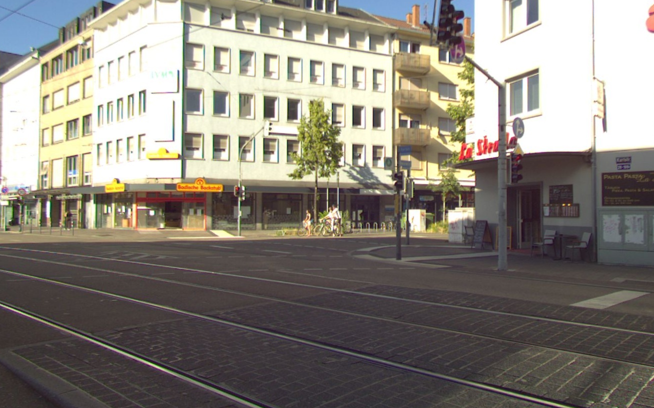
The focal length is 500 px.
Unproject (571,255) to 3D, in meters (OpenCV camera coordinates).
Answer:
(7.75, 1.60, 15.41)

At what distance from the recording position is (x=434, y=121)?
140 ft

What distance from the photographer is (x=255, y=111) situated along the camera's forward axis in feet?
121

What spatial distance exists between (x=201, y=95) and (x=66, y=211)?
1634cm

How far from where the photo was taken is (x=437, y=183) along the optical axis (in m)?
40.4

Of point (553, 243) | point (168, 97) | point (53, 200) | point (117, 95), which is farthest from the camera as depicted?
point (53, 200)

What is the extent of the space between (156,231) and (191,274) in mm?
26147

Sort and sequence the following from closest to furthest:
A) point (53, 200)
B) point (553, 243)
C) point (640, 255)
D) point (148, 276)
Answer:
point (148, 276)
point (640, 255)
point (553, 243)
point (53, 200)

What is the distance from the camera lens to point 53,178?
4905 cm

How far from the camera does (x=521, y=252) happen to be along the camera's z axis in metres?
16.7

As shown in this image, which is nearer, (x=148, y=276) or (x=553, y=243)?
(x=148, y=276)

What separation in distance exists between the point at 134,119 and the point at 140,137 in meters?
1.42

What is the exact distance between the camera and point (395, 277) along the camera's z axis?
11394 mm

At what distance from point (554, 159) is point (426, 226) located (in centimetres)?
2113

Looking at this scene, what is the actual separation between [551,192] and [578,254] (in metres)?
2.20

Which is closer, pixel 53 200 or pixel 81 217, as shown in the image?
pixel 81 217

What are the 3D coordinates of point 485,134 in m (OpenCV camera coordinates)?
(6.24, -2.69, 19.27)

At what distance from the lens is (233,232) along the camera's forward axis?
35.5 m

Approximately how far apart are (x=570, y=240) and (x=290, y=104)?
28.1m

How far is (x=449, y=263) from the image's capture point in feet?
48.7

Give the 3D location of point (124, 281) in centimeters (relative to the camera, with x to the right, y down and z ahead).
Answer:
(-410, 153, 1041)

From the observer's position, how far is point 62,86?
4751 centimetres

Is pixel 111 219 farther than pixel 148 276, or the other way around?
pixel 111 219
